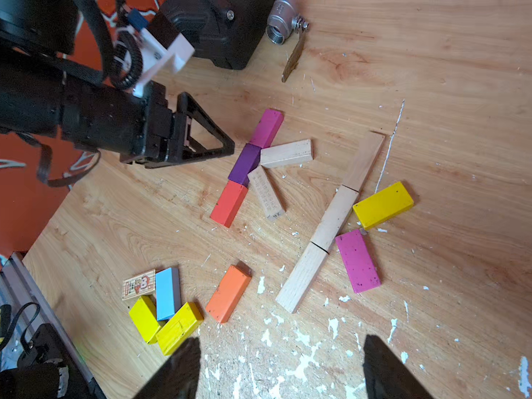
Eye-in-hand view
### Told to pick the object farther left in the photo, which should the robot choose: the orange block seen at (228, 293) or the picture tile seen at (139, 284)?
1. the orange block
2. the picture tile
2

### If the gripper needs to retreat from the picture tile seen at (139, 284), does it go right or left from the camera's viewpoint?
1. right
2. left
1

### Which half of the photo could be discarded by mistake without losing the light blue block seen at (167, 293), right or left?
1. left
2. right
2

